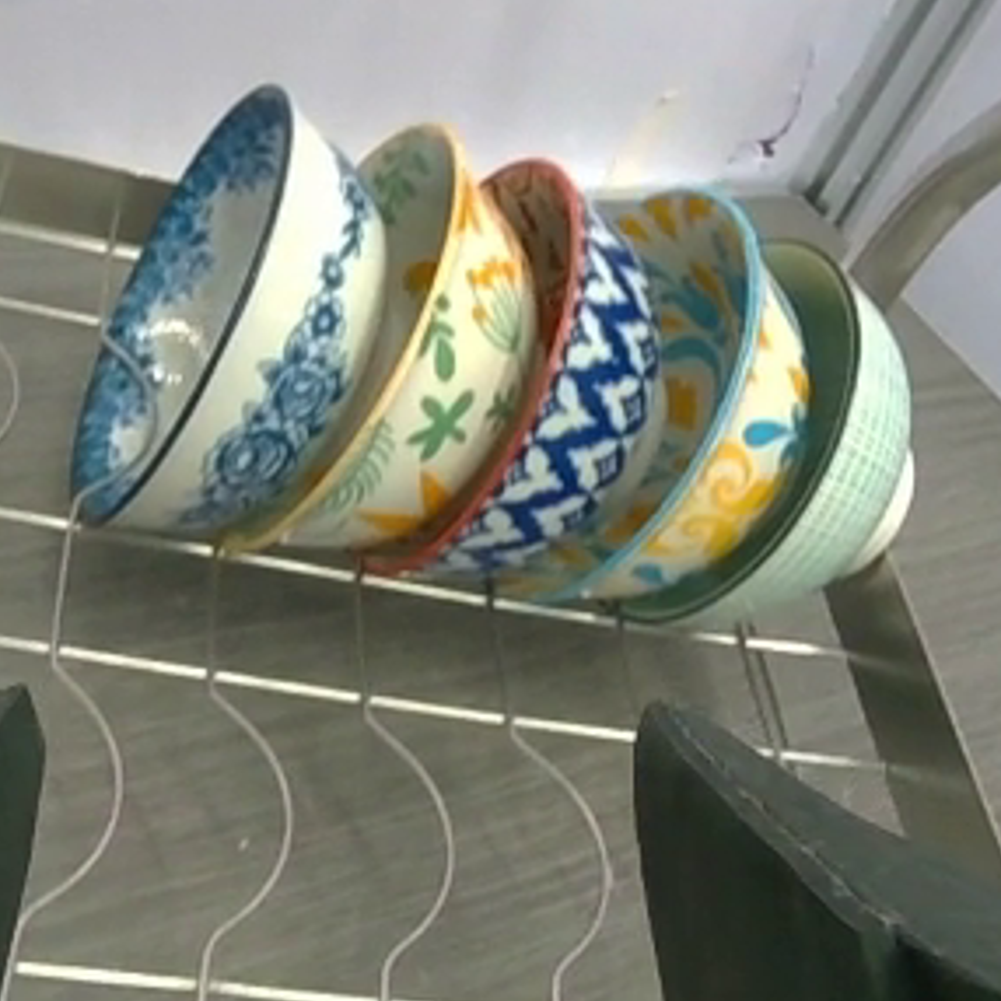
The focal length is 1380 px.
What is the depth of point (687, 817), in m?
0.127
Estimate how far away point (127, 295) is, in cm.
39.8
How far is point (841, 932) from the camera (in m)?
0.089
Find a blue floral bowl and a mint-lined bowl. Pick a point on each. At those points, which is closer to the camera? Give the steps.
Blue floral bowl: pixel (250, 316), depth ≈ 29.5 cm
Mint-lined bowl: pixel (838, 516), depth ≈ 33.7 cm
Compare the depths: 29.5 < 33.7
Closer: blue floral bowl
